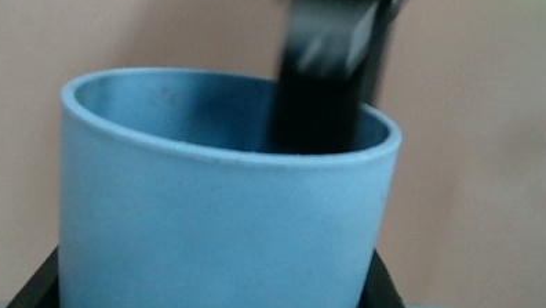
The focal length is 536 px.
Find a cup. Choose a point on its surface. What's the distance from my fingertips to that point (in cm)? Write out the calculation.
Where the fingertips would meet: at (214, 284), depth ≈ 16.4 cm
Cup: at (217, 257), depth ≈ 10.2 cm
Forward = object depth − fingertip depth = 10.2 − 16.4 = -6.2 cm
Right of the fingertips ≈ 0.4 cm
Down from the fingertips ≈ -2.9 cm
Distance = √(forward² + right² + down²) = √((-6.2)² + 0.4² + (-2.9)²) = 6.9 cm
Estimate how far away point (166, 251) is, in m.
0.10
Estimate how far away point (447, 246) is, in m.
0.56
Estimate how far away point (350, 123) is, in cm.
14.5
